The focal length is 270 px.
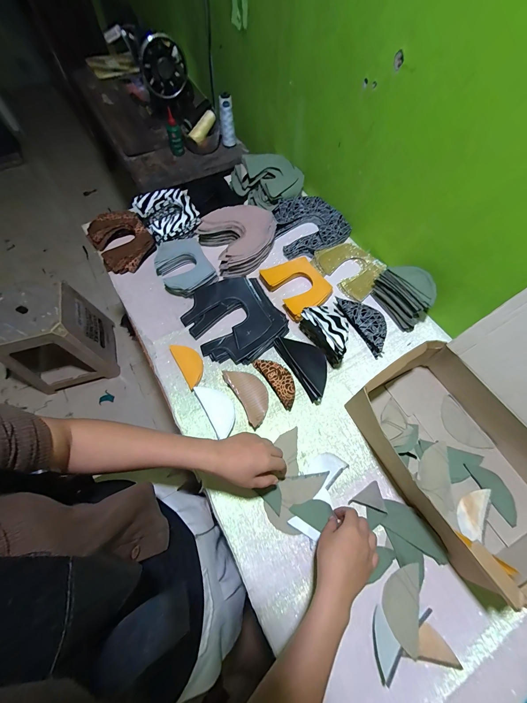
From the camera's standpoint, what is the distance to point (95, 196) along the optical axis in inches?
70.80

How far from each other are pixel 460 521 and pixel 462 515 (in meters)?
0.011

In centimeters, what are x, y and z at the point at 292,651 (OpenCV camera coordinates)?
(3.2, 32.8, 29.7)

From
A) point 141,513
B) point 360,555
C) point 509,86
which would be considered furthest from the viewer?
point 509,86

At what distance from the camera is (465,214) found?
52.3 cm

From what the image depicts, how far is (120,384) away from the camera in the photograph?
1.305 m

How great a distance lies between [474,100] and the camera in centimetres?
43.3

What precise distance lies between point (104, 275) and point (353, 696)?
1849 mm

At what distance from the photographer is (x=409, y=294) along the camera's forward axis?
1.869 ft

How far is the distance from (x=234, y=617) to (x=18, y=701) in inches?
15.83

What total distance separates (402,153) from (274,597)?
81.7 cm

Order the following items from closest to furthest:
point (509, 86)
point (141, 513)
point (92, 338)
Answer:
1. point (141, 513)
2. point (509, 86)
3. point (92, 338)

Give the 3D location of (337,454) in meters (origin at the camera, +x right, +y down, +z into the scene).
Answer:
(0.137, 0.190, 0.501)

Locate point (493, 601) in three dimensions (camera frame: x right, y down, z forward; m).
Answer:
(0.339, 0.369, 0.400)

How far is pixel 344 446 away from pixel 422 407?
17.8 centimetres

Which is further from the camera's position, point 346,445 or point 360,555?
point 346,445

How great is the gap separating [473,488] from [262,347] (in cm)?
45.5

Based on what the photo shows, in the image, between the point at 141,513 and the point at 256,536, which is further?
the point at 256,536

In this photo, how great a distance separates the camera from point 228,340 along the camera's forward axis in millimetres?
581

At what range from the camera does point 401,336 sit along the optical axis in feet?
1.986

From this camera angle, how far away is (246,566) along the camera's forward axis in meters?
0.425

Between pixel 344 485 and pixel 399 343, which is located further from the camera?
pixel 399 343

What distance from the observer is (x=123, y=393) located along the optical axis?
1.299 meters
